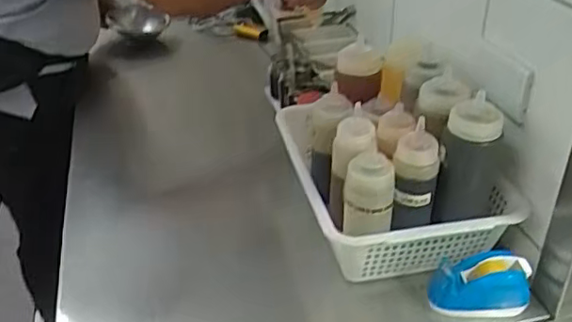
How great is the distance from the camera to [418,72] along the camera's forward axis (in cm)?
77.9

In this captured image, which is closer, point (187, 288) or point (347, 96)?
point (347, 96)

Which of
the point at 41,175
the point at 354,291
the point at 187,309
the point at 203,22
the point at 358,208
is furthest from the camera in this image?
the point at 203,22

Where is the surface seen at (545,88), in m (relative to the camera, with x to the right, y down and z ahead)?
(0.380, -0.107, 0.875)

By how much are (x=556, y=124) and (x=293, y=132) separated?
0.395 meters

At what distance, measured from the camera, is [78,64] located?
1.273 meters

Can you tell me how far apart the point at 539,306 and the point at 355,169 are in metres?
0.282

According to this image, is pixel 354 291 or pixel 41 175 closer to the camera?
pixel 354 291

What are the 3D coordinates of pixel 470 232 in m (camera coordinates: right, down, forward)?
(0.229, 0.088, 0.739)

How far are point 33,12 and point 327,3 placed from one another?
1.968 feet

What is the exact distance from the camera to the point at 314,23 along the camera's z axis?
1355mm

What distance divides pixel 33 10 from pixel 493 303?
0.956 metres

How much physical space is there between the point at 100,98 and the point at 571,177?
0.889 meters

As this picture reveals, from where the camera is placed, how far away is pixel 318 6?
1.304m

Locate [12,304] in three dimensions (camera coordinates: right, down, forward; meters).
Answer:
(-0.876, 0.460, 1.917)

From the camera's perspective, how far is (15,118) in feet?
4.071

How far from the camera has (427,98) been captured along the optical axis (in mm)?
760

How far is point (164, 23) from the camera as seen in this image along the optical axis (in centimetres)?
146.6

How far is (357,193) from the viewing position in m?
0.717

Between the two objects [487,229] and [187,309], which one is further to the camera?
[187,309]

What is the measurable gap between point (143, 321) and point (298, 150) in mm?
359

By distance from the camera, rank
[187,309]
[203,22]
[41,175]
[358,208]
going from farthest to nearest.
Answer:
1. [203,22]
2. [41,175]
3. [187,309]
4. [358,208]

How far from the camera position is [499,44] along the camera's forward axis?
0.832 m
